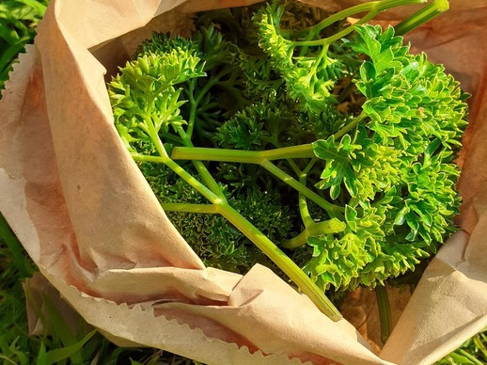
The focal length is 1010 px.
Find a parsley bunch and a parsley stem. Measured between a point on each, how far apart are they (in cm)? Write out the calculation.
Parsley bunch: pixel (298, 140), depth ≈ 44.4 cm
Parsley stem: pixel (263, 163), depth ≈ 42.1 cm
Offset in the image plane ≈ 1.8 cm
Depth offset = 44.4 - 42.1 = 2.3 cm
Distance = √(offset in the image plane² + depth offset²) = √(1.8² + 2.3²) = 2.9 cm
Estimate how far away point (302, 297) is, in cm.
41.3
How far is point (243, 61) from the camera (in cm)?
44.3
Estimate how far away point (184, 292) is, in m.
0.399
